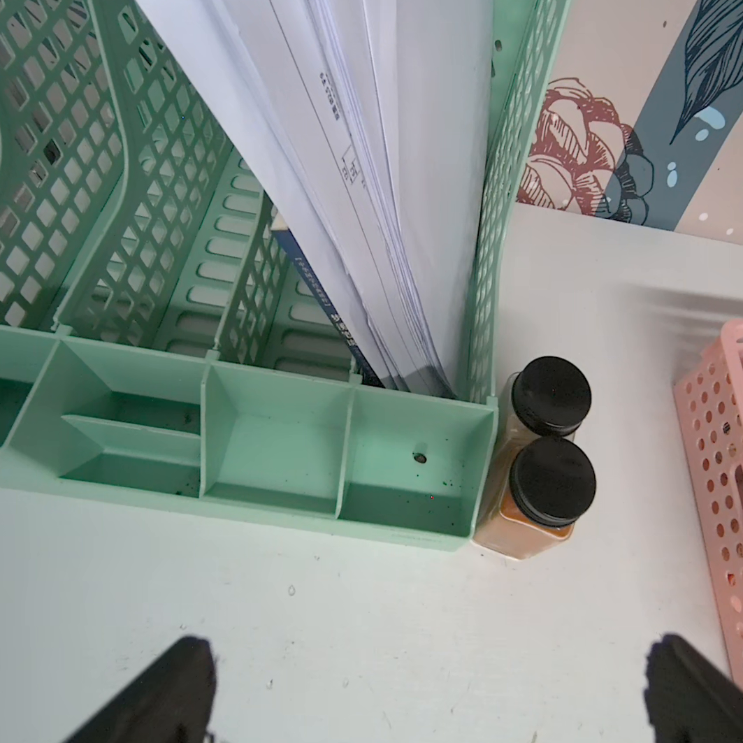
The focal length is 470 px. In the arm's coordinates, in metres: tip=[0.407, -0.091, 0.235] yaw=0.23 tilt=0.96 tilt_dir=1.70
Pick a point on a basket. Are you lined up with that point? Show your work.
Basket: pixel (713, 443)
Where the gripper would land if it went straight down: (378, 652)
Gap right in the image ≈ 0.231 m
Gap up in the image ≈ 0.124 m
Image right, in the arm's axes = (cos(yaw), sin(yaw)) = (cos(0.23), sin(0.23)) = (0.974, 0.228)
Image up, in the arm's axes = (-sin(yaw), cos(yaw)) = (-0.228, 0.974)
Move = gap right * image right + gap up * image up = 0.231 * (0.974, 0.228) + 0.124 * (-0.228, 0.974) = (0.197, 0.173) m
New position = tip + move = (0.407, -0.091) + (0.197, 0.173) = (0.604, 0.082) m
Length of the move = sqrt(0.197^2 + 0.173^2) = 0.262 m
Lined up (within 0.02 m)? 0.262 >= 0.02, so no
